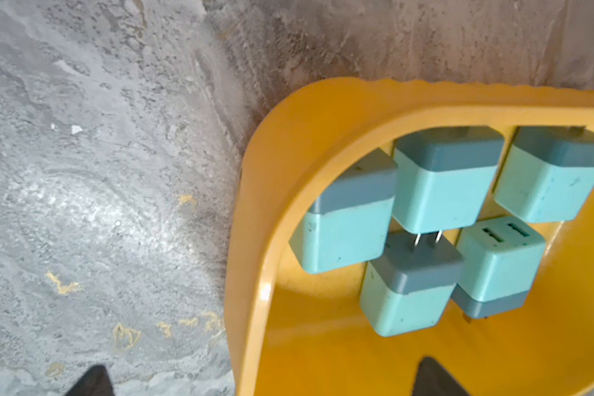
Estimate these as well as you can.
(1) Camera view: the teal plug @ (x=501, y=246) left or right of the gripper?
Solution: right
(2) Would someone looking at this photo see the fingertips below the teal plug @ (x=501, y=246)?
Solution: Yes.
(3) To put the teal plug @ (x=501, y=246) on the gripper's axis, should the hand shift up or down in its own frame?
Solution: down
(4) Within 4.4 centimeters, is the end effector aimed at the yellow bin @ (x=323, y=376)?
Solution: No.
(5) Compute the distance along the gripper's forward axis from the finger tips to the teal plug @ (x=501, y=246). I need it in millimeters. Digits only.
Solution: 106
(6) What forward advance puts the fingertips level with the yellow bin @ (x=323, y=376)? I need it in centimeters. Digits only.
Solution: 7
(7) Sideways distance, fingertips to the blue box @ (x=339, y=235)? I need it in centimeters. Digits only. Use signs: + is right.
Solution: 3
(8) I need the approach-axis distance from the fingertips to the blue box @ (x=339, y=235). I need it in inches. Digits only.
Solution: 3
